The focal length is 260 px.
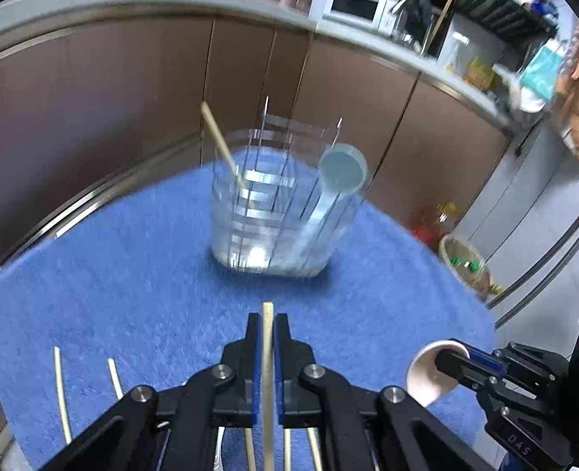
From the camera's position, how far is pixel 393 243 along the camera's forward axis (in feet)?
1.31

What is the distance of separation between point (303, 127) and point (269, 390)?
1143 mm

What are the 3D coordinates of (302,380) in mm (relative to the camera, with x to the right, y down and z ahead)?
(5, 47, 74)

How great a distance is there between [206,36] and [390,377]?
0.68m

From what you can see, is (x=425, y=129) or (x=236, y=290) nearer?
(x=236, y=290)

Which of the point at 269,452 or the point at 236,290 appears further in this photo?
the point at 236,290

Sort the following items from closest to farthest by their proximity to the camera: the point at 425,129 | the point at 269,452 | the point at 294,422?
the point at 294,422
the point at 269,452
the point at 425,129

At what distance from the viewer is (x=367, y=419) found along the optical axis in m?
0.06

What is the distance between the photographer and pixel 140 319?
21.4 cm

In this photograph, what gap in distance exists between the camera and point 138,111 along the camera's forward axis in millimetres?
388

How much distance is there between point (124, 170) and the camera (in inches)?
16.91

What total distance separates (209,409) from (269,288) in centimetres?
22.7

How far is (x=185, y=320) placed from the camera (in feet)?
0.75

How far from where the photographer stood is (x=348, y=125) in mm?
1007

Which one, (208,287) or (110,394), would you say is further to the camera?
(208,287)

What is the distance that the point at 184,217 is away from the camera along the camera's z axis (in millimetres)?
325

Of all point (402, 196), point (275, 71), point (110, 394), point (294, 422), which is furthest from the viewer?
point (402, 196)

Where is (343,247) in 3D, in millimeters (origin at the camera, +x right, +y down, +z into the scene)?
(77, 17, 361)

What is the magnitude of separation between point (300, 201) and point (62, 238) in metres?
0.31

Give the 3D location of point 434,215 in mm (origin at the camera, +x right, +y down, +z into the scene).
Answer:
(589, -90, 930)

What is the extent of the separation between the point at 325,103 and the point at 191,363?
1.07 m

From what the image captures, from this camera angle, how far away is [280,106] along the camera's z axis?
951 mm

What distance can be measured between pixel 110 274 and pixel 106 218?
97mm
